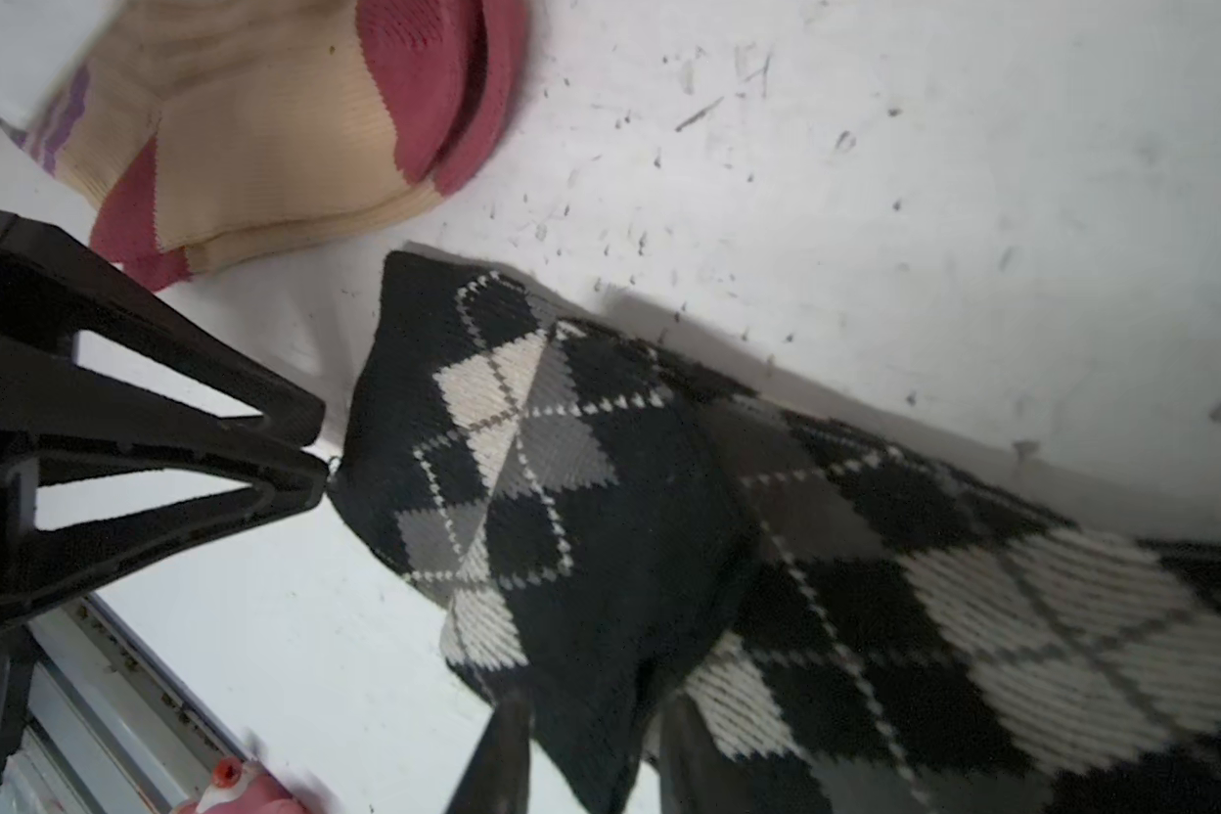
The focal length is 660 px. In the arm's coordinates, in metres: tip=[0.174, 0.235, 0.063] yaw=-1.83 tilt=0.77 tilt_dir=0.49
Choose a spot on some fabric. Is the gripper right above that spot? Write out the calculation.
Fabric: at (274, 115)
Going straight down, the gripper lands at: (681, 658)
Error right in the picture ≈ -0.133 m
Error up in the picture ≈ 0.125 m
Picture right, in the arm's axes = (cos(yaw), sin(yaw)) = (cos(-1.83), sin(-1.83)) = (-0.256, -0.967)
Picture up, in the arm's axes = (-sin(yaw), cos(yaw)) = (0.967, -0.256)
Move = error right × picture right + error up × picture up = -0.133 × (-0.256, -0.967) + 0.125 × (0.967, -0.256) = (0.155, 0.097) m
Goal = tip + move = (0.174, 0.235) + (0.155, 0.097) = (0.329, 0.332) m
Length of the move = √(0.155² + 0.097²) = 0.183 m
Lined up (within 0.02 m)? 0.183 ≥ 0.02, so no
